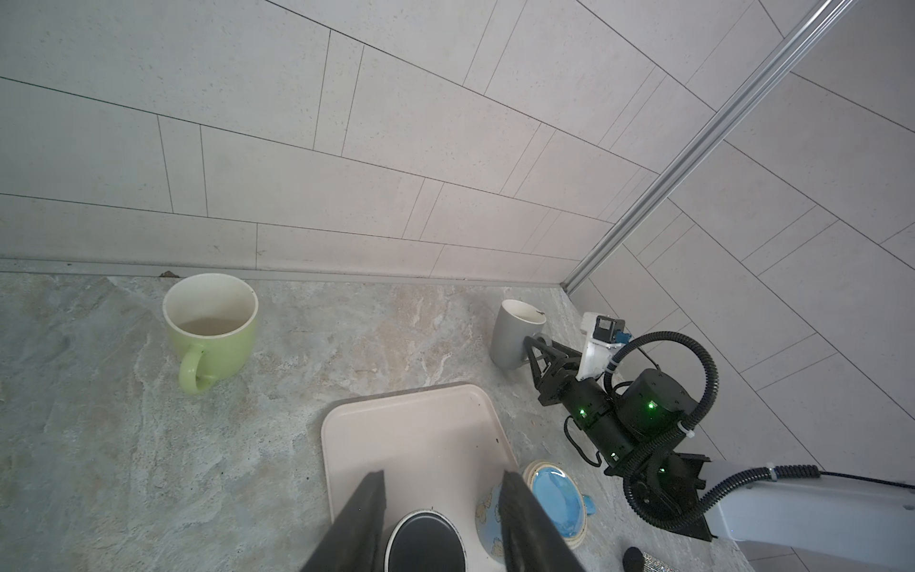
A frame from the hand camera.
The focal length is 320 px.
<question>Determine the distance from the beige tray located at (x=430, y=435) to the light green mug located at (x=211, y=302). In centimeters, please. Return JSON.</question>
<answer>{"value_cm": 32.2}</answer>
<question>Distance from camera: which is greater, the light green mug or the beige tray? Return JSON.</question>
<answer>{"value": "beige tray"}</answer>
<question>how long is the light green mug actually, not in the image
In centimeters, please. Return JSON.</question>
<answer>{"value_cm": 11.5}</answer>
